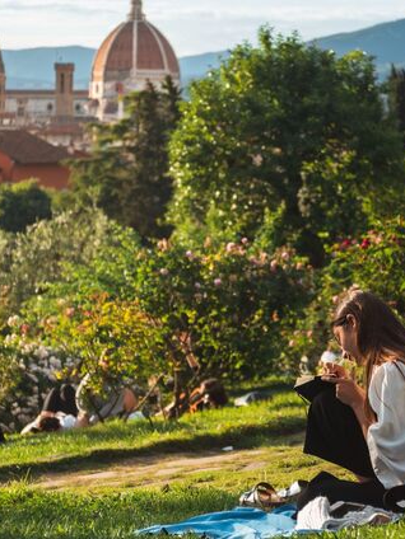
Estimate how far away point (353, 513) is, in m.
5.523
